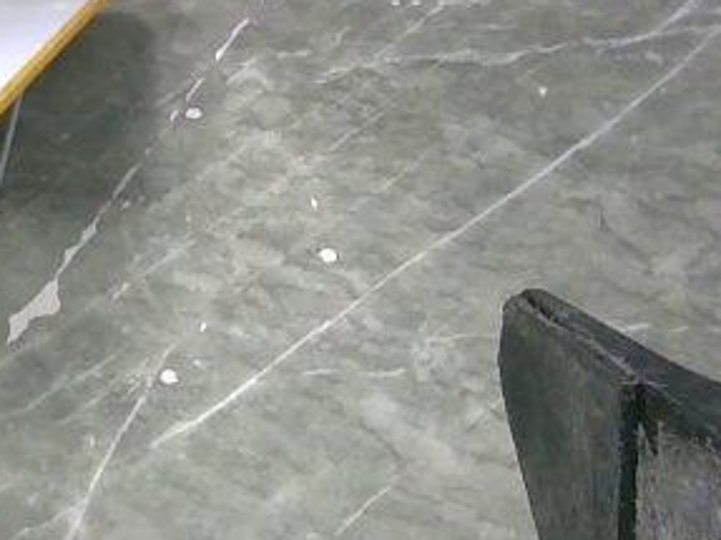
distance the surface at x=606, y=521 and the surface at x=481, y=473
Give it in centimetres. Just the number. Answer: 31.7
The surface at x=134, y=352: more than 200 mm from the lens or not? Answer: yes
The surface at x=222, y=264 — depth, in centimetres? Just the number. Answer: 47.8
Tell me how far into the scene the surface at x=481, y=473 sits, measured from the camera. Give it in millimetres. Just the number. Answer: 427
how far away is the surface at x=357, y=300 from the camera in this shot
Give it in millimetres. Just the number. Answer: 461
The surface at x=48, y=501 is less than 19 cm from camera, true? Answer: no
